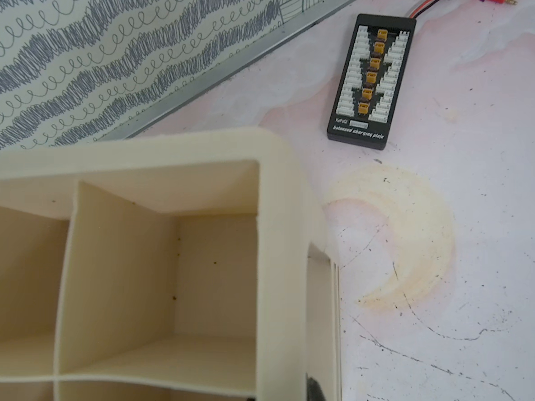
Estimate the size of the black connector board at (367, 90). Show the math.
Actual span ≈ 14.6 cm
Opposite edges: (354, 144), (386, 16)
Apparent span = √((386 - 354)² + (144 - 16)²) = 132 px
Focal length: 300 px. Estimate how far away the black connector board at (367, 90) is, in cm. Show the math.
Depth = focal length · actual span / apparent span = 300 · 14.6 / 132 = 33.2 cm
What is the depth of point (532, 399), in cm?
28.4
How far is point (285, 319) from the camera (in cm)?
7.0
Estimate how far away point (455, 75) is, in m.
0.343
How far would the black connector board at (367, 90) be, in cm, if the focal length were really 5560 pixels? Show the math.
Depth = focal length · actual span / apparent span = 5560 · 14.6 / 132 = 615.0 cm
